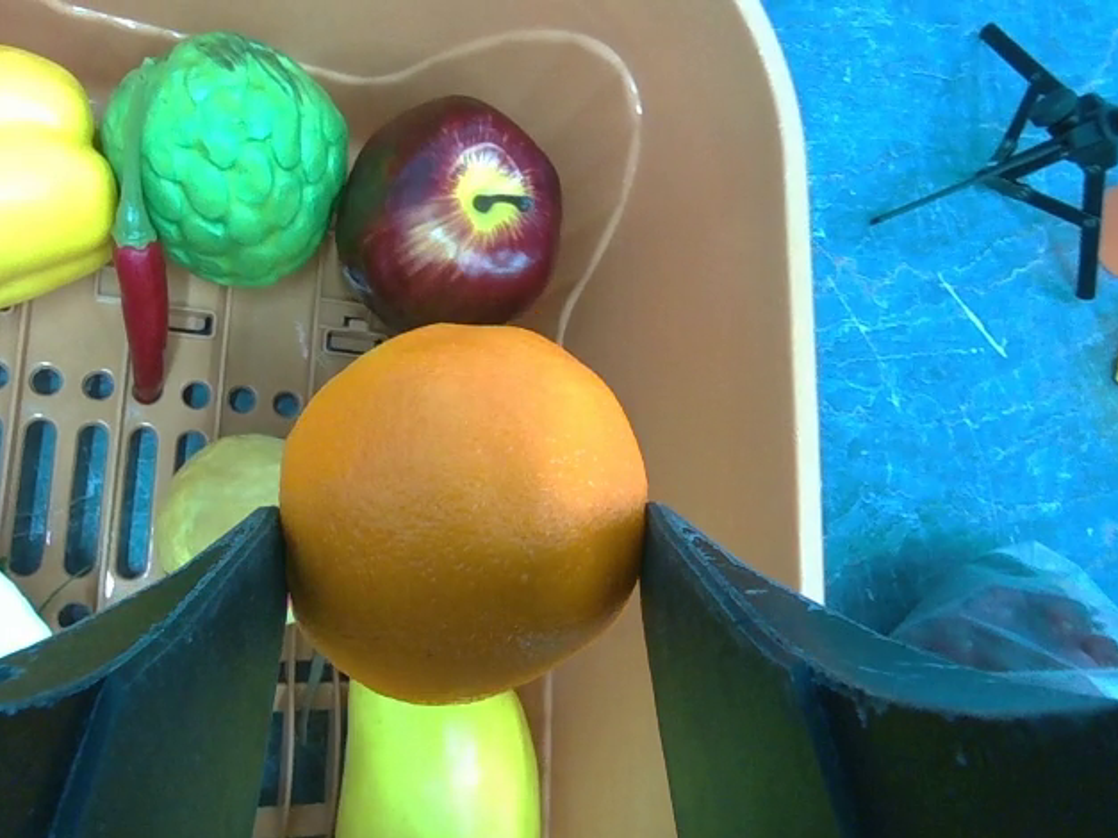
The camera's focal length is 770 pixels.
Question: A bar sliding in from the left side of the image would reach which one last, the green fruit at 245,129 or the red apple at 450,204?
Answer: the red apple

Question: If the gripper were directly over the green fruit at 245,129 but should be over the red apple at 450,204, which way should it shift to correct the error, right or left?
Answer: right

